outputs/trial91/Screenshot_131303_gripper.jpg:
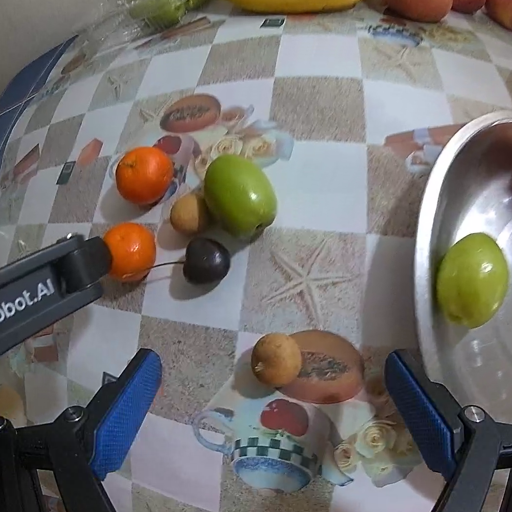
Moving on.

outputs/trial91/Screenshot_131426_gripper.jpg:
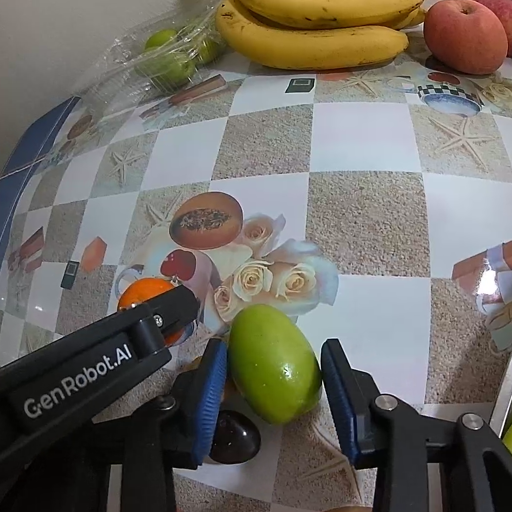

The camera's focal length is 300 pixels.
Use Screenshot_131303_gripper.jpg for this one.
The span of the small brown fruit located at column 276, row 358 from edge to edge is 2.4 cm.
